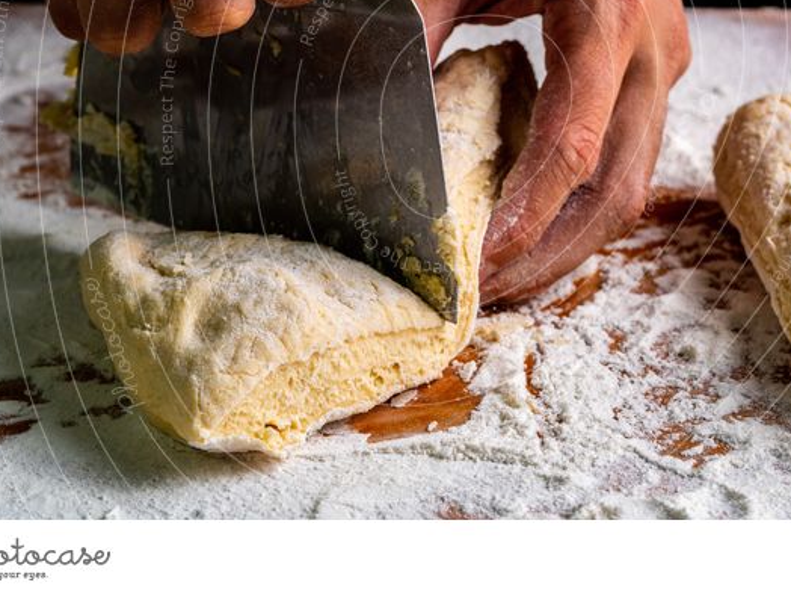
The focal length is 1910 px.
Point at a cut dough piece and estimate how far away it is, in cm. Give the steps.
Pixel: (302, 297)
Endpoints: (136, 399), (523, 136)
Size in pixels = √((523 − 136)² + (399 − 136)²) = 468 px
Real size ≈ 14.0 cm
Depth = focal length × real size ÷ size in pixels = 1910 × 14.0 ÷ 468 = 57.1 cm
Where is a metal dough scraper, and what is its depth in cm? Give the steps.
Pixel: (290, 111)
Endpoints: (82, 192), (426, 52)
Size in pixels = √((426 − 82)² + (192 − 52)²) = 371 px
Real size ≈ 11.5 cm
Depth = focal length × real size ÷ size in pixels = 1910 × 11.5 ÷ 371 = 59.2 cm
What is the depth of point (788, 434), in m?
0.559
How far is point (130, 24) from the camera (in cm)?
56.3
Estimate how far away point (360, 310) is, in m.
0.572
